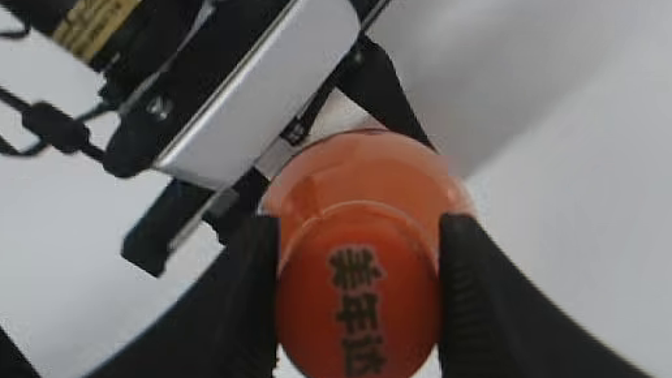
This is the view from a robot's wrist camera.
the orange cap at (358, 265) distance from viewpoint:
0.108m
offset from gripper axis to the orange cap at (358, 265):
left 0.001m and up 0.008m
